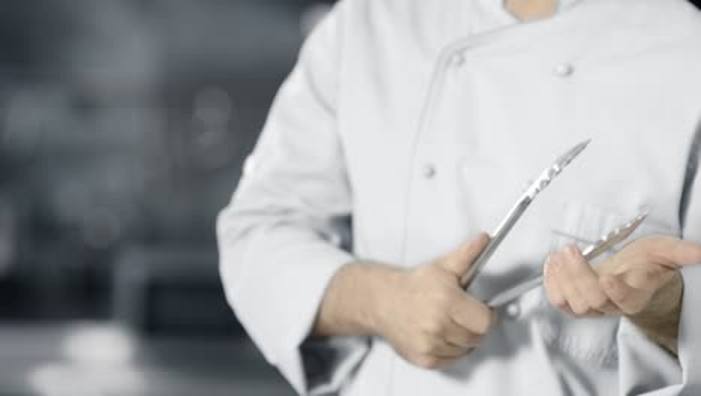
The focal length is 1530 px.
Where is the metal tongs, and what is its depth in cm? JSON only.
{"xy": [586, 252], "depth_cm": 142.7}
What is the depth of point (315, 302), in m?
1.734
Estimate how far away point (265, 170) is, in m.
1.855
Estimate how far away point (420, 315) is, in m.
1.596
